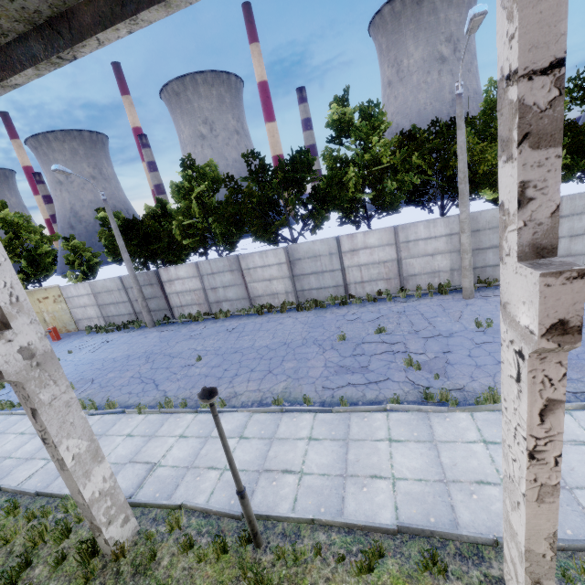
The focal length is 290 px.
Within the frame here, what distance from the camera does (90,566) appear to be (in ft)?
17.9

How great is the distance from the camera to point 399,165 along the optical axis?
1822 cm

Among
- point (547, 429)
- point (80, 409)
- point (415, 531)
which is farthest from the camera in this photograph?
point (80, 409)

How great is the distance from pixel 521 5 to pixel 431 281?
48.6ft

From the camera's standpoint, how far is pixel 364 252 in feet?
52.4

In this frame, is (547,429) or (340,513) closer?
(547,429)

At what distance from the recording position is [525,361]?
2730 mm

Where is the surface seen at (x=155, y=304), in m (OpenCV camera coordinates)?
(-9.53, 0.86, 20.41)

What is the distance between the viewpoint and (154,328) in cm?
1962

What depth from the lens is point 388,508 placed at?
5.56 m

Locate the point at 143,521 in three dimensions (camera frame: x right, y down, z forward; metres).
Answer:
(-3.26, 4.99, 6.38)

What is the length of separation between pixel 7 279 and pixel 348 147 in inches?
665

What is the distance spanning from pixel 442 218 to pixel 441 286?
3.43 meters

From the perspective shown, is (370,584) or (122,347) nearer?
(370,584)

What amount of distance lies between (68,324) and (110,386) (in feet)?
46.7

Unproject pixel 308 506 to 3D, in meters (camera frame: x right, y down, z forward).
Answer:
(0.32, 4.34, 5.92)

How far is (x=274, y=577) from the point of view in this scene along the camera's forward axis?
4.90 meters

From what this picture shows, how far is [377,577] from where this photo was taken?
461 centimetres

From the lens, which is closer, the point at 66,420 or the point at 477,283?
the point at 66,420

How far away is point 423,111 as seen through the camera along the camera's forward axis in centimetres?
6706

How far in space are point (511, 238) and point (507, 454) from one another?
2.64m

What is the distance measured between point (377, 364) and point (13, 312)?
9.48m

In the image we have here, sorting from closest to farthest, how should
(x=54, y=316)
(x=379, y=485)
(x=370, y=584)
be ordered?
(x=370, y=584), (x=379, y=485), (x=54, y=316)
